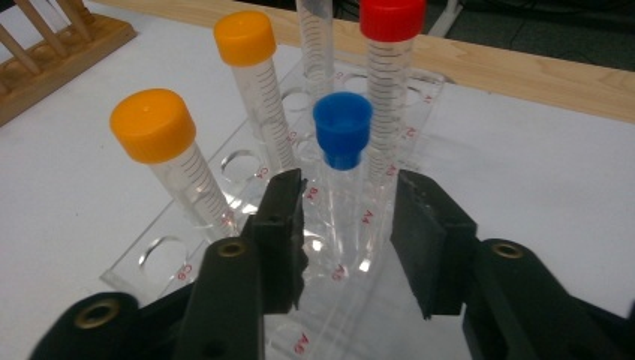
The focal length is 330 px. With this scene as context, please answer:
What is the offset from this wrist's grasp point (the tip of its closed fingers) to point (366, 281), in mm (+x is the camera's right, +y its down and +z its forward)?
(18, 47, 67)

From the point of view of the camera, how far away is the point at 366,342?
16.0 centimetres

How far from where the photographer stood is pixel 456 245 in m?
0.073

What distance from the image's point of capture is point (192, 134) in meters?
0.096

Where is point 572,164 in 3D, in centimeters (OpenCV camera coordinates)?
(16.8, -1.1, 21.1)

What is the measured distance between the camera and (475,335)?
2.70 inches

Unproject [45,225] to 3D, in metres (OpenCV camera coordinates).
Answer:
(-0.185, 0.031, 0.220)

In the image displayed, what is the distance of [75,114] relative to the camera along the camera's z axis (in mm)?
288

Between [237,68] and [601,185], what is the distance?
0.738 ft

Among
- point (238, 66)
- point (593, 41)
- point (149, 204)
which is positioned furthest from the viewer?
point (593, 41)

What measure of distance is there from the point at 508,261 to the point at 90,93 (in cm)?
36.1

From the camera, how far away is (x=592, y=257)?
174 millimetres

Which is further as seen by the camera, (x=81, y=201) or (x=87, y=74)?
(x=87, y=74)

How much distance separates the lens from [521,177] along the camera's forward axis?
20.9cm

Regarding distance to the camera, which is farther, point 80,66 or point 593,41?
point 593,41

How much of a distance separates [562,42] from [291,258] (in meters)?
1.612

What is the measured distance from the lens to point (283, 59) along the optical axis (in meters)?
0.310

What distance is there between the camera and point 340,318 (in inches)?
6.62

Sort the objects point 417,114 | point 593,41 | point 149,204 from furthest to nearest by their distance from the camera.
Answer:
point 593,41, point 417,114, point 149,204

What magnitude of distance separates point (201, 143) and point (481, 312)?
0.230m

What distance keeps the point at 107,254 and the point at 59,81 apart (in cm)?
21.2

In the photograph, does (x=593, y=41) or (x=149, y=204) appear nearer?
(x=149, y=204)

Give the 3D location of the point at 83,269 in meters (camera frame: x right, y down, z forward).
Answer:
(-0.143, 0.054, 0.198)

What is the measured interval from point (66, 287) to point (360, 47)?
32.1 centimetres

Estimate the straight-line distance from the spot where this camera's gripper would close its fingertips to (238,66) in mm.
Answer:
62

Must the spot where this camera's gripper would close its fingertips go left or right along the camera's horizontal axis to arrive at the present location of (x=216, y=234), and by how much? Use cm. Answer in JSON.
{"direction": "left", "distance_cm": 4.5}

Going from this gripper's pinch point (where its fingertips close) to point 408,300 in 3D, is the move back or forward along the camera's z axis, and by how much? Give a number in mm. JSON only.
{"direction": "forward", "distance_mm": 58}
